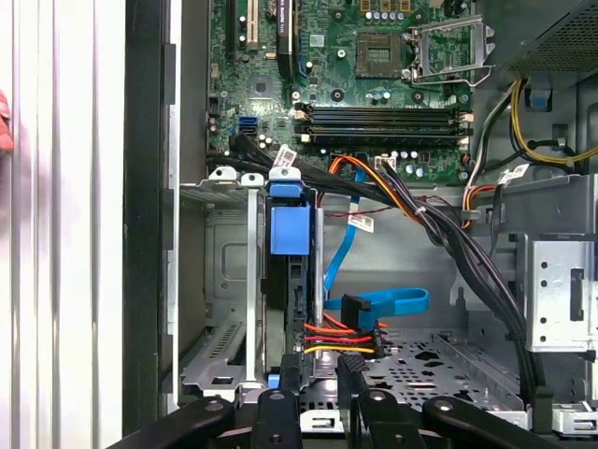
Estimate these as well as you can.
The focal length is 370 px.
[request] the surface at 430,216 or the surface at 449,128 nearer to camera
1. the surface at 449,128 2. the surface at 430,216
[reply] 2. the surface at 430,216
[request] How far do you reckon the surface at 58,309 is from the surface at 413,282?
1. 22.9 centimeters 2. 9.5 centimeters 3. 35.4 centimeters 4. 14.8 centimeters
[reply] 3. 35.4 centimeters
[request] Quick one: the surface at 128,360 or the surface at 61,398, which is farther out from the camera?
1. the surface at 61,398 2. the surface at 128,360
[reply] 1. the surface at 61,398
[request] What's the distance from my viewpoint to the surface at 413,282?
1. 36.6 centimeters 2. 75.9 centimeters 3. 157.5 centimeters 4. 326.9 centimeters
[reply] 1. 36.6 centimeters
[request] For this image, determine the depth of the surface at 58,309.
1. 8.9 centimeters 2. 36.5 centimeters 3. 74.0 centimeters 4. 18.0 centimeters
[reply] 2. 36.5 centimeters
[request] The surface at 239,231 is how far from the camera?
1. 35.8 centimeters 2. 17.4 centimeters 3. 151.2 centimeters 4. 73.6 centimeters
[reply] 1. 35.8 centimeters
